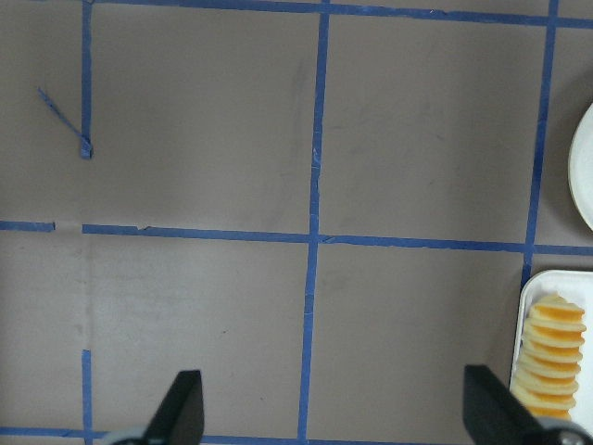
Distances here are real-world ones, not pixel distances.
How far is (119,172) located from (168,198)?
5.8 cm

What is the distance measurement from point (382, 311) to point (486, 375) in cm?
35.1

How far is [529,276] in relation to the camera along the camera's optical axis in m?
0.48

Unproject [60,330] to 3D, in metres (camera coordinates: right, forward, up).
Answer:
(-0.263, 0.476, -0.120)

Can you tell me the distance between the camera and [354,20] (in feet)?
1.45

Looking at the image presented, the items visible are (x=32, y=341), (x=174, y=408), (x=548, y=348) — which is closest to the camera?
(x=174, y=408)

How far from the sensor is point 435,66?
449mm

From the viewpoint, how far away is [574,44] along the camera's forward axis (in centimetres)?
44.8

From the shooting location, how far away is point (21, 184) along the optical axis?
0.46 m

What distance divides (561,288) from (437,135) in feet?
0.72

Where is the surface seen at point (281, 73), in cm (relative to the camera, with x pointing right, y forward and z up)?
(-1.8, 44.8, 15.5)

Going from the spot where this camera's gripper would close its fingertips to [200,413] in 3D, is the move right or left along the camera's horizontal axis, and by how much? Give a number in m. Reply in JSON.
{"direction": "left", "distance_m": 0.044}

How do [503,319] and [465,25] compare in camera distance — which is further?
[503,319]

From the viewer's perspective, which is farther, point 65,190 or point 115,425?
point 115,425

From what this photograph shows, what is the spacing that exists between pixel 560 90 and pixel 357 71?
0.709 feet

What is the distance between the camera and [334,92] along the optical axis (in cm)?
45.1

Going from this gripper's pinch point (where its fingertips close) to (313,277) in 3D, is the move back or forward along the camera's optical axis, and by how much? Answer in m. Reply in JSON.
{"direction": "forward", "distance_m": 0.314}

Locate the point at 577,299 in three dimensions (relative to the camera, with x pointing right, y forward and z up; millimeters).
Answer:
(311, 479, -86)

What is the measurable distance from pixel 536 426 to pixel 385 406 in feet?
1.36

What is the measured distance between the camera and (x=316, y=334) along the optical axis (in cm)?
48.2

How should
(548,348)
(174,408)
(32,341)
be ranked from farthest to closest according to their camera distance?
(32,341), (548,348), (174,408)

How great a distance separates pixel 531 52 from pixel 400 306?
0.992ft

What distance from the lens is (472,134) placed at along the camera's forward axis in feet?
1.50

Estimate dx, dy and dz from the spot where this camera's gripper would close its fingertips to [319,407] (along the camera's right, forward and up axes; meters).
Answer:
(0.012, 0.332, -0.154)

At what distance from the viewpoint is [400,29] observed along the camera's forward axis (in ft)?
1.46

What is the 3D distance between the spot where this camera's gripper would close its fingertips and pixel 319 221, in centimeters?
31.3
